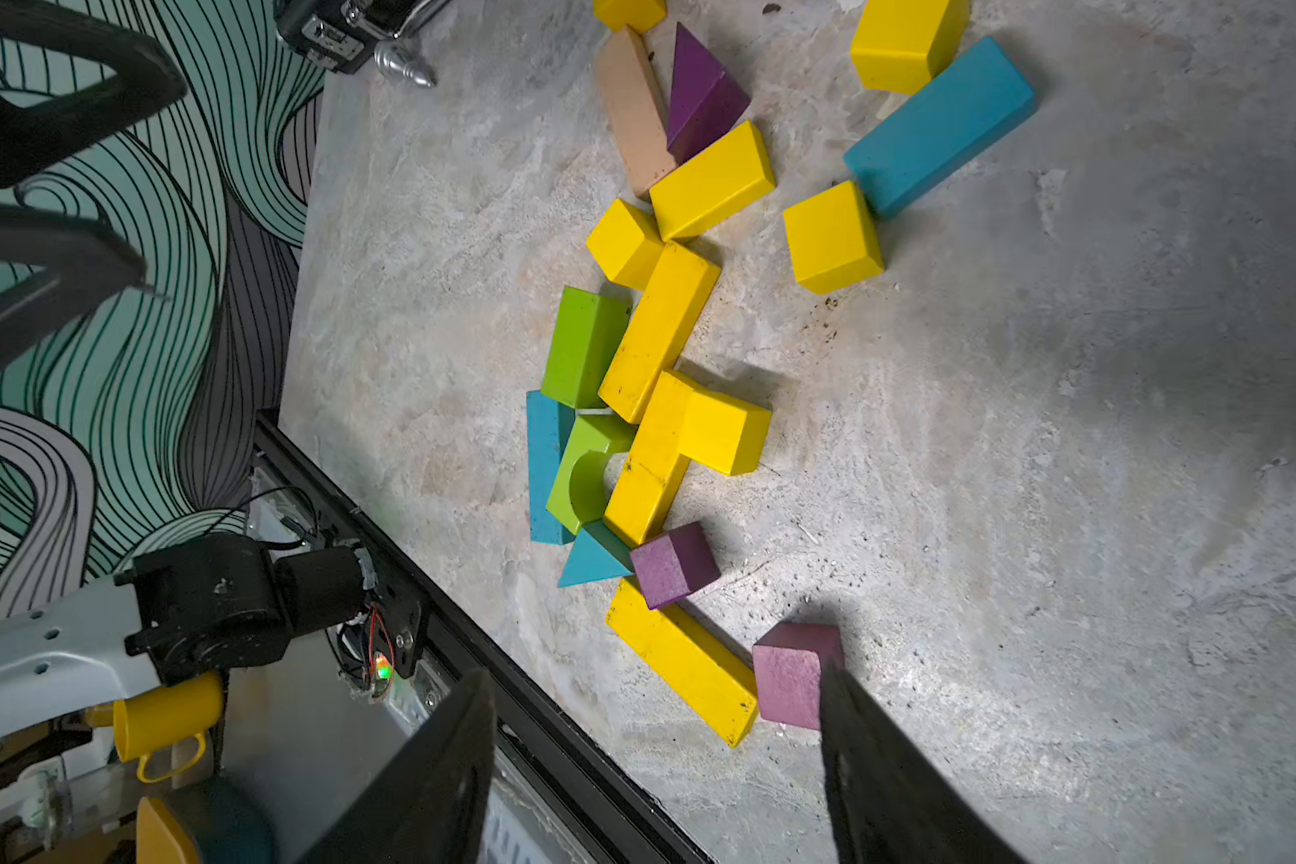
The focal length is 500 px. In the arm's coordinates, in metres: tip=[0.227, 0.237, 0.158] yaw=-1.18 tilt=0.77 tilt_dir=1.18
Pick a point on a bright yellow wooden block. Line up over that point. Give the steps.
Bright yellow wooden block: at (664, 635)
Spot straight below the gripper: (849, 549)
Offset right in the image: about -0.089 m
Offset up in the image: about -0.050 m
Image right, in the arm's axes = (cos(yaw), sin(yaw)) = (cos(-1.18), sin(-1.18)) = (0.381, -0.925)
Image up, in the arm's axes = (-sin(yaw), cos(yaw)) = (0.925, 0.381)
Move = offset right * image right + offset up * image up = -0.089 * (0.381, -0.925) + (-0.050) * (0.925, 0.381) = (-0.080, 0.063) m
Goal = tip + move = (0.227, 0.237) + (-0.080, 0.063) = (0.147, 0.300) m
Length of the move = sqrt((-0.080)^2 + 0.063^2) = 0.102 m
Already lined up (within 0.02 m)? 0.102 >= 0.02, so no
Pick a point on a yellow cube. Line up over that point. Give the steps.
Yellow cube: at (624, 244)
Spot straight below the gripper: (849, 549)
Offset right in the image: about -0.102 m
Offset up in the image: about 0.141 m
Image right, in the arm's axes = (cos(yaw), sin(yaw)) = (cos(-1.18), sin(-1.18)) = (0.381, -0.925)
Image up, in the arm's axes = (-sin(yaw), cos(yaw)) = (0.925, 0.381)
Move = offset right * image right + offset up * image up = -0.102 * (0.381, -0.925) + 0.141 * (0.925, 0.381) = (0.092, 0.148) m
Goal = tip + move = (0.227, 0.237) + (0.092, 0.148) = (0.319, 0.385) m
Length of the move = sqrt(0.092^2 + 0.148^2) = 0.174 m
Already lined up (within 0.02 m)? 0.174 >= 0.02, so no
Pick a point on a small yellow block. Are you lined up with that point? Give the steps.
Small yellow block: at (833, 238)
Spot straight below the gripper: (849, 549)
Offset right in the image: about 0.003 m
Offset up in the image: about 0.122 m
Image right, in the arm's axes = (cos(yaw), sin(yaw)) = (cos(-1.18), sin(-1.18)) = (0.381, -0.925)
Image up, in the arm's axes = (-sin(yaw), cos(yaw)) = (0.925, 0.381)
Move = offset right * image right + offset up * image up = 0.003 * (0.381, -0.925) + 0.122 * (0.925, 0.381) = (0.114, 0.044) m
Goal = tip + move = (0.227, 0.237) + (0.114, 0.044) = (0.341, 0.281) m
Length of the move = sqrt(0.114^2 + 0.044^2) = 0.122 m
Lined up (within 0.02 m)? 0.122 >= 0.02, so no
